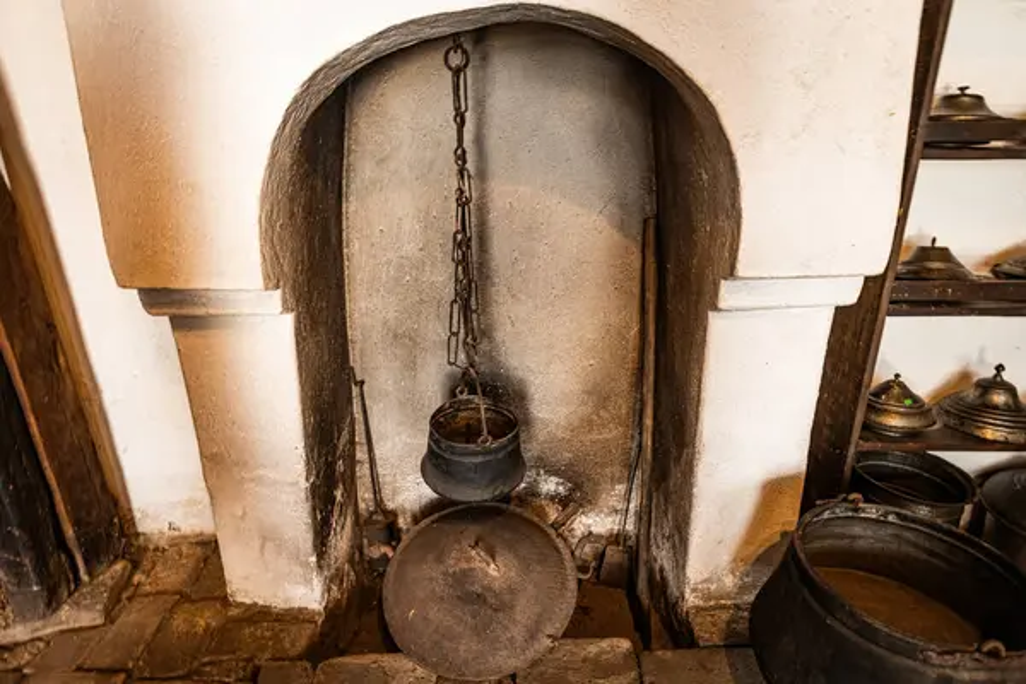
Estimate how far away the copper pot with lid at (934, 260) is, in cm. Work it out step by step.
Opposite edges: (895, 274), (973, 274)
Actual size ≈ 23.7 cm
Apparent size = 973 − 895 = 78 px
Focal length ≈ 630 px
Depth = focal length × actual size ÷ apparent size = 630 × 23.7 ÷ 78 = 191.4 cm
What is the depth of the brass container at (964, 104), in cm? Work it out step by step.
Opposite edges: (929, 116), (1000, 116)
Actual size ≈ 20.0 cm
Apparent size = 1000 − 929 = 71 px
Depth = focal length × actual size ÷ apparent size = 630 × 20.0 ÷ 71 = 177.5 cm
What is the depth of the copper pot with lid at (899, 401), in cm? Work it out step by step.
Opposite edges: (863, 419), (936, 419)
Actual size ≈ 23.4 cm
Apparent size = 936 − 863 = 73 px
Depth = focal length × actual size ÷ apparent size = 630 × 23.4 ÷ 73 = 201.9 cm
